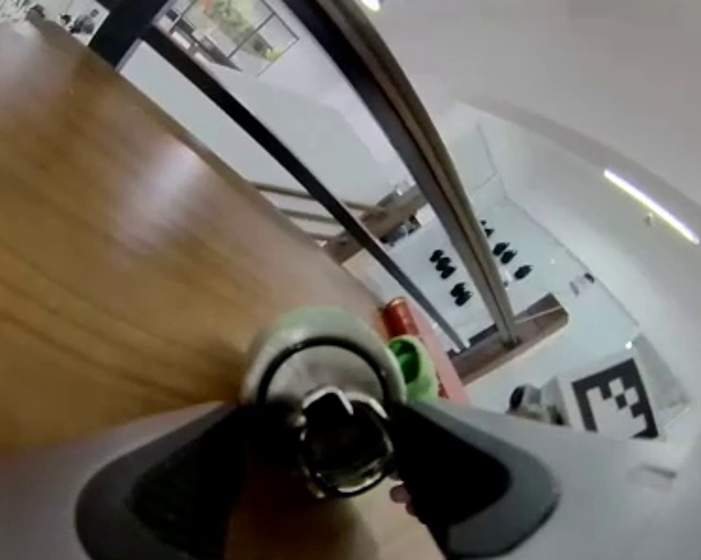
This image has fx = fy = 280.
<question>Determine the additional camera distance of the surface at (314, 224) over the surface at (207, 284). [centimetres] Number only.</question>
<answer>200.1</answer>
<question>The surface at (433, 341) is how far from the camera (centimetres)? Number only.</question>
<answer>60.7</answer>
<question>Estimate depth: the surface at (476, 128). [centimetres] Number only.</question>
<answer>306.8</answer>
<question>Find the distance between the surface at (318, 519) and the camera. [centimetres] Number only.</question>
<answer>15.3</answer>
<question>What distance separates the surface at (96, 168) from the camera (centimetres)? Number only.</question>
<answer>14.6</answer>
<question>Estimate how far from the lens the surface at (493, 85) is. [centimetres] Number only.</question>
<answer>222.8</answer>
